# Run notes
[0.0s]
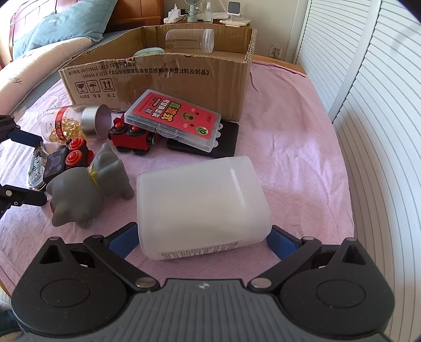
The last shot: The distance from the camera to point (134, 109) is 0.169 m.
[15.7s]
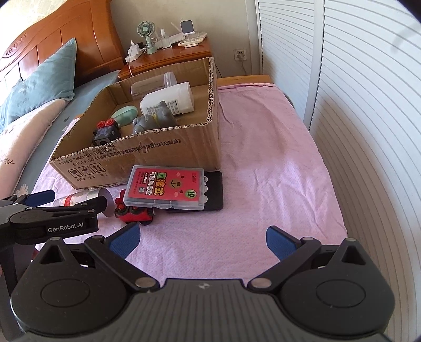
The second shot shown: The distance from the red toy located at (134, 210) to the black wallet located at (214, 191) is 0.096 m.
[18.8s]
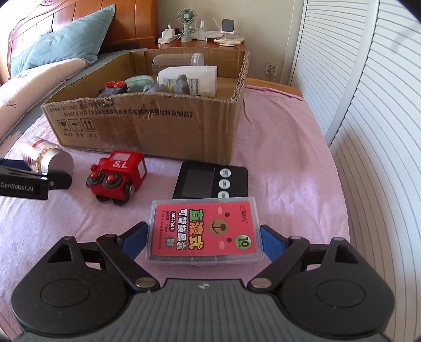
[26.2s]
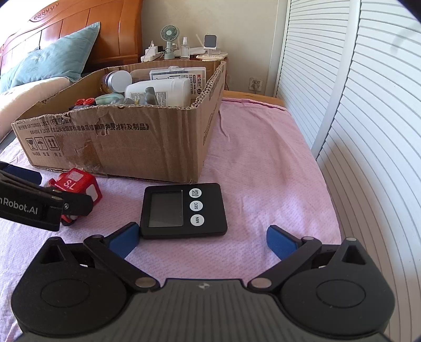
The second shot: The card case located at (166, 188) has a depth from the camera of 0.213 m.
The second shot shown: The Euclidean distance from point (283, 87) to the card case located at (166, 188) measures 0.928 m.
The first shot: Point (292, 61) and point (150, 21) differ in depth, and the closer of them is point (150, 21).
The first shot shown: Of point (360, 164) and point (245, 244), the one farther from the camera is point (360, 164).
